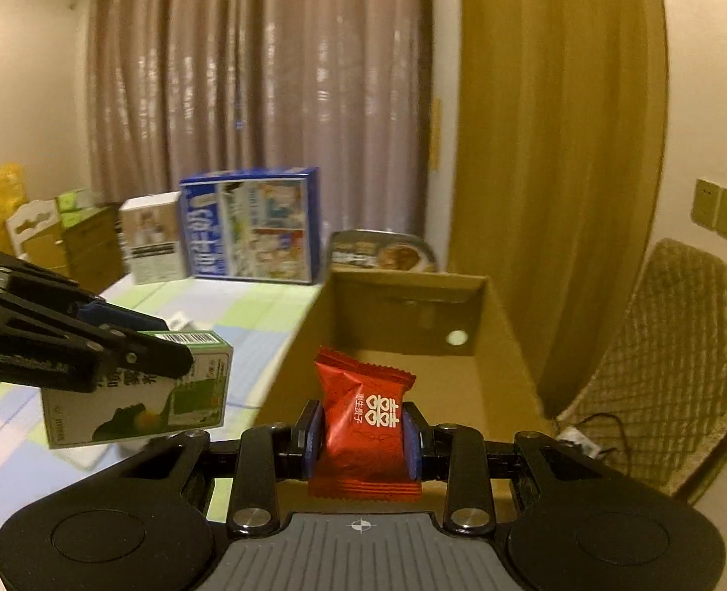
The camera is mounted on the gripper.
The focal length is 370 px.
point (x=291, y=99) depth value: 1.424 m
measured depth of the red candy packet at (x=364, y=420): 0.110 m
real distance the cardboard box at (x=407, y=320) to point (x=574, y=344): 0.595 m
range delta point (x=608, y=346) minus point (x=604, y=91): 0.259 m
which nearer point (x=192, y=277) or the cardboard box at (x=407, y=320): the cardboard box at (x=407, y=320)
point (x=574, y=344) vs point (x=148, y=201) closest: point (x=148, y=201)
